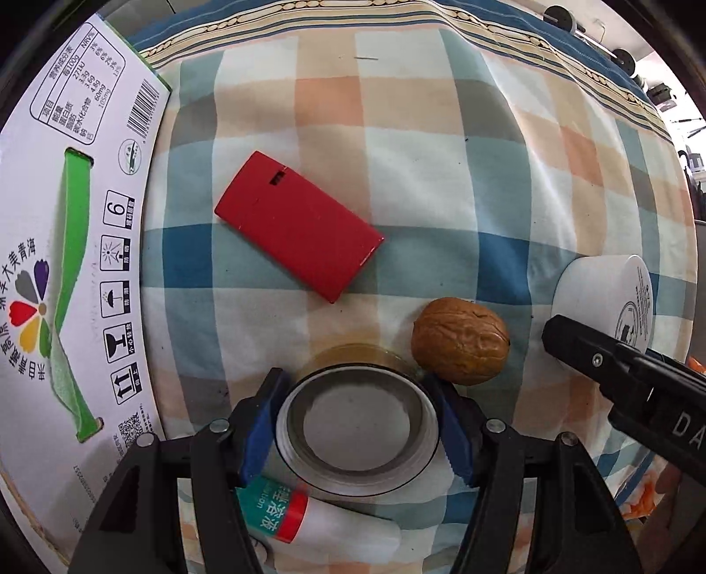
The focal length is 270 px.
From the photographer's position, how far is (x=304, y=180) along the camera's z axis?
0.097 m

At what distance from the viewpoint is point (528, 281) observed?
3.98 inches

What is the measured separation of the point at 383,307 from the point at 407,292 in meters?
0.011

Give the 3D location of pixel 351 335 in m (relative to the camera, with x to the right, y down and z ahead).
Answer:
(-0.002, 0.014, 0.109)

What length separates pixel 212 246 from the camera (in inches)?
4.14

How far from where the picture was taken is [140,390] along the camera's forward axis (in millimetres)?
98

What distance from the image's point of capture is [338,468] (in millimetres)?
94

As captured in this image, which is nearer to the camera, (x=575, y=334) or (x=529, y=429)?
(x=575, y=334)

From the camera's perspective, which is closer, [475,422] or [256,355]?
[475,422]

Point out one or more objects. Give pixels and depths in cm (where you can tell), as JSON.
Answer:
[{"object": "checked cloth", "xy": [419, 146], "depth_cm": 9.5}, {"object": "walnut", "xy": [459, 340], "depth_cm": 8.7}, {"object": "red flat box", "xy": [298, 238], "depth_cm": 10.0}, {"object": "white tube", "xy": [318, 520], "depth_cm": 10.1}, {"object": "white printed cardboard box", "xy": [66, 274]}, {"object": "small round glass jar", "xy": [357, 431]}]

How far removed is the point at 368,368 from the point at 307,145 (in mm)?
90

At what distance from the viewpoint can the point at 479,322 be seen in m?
0.088

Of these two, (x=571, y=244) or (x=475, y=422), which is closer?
(x=475, y=422)

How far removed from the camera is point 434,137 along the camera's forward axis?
0.308ft

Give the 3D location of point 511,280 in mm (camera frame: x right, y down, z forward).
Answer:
(66, -9, 101)

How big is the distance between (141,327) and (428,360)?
0.439 feet

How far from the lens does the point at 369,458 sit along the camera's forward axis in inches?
3.67

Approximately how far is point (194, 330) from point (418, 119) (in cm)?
13.5
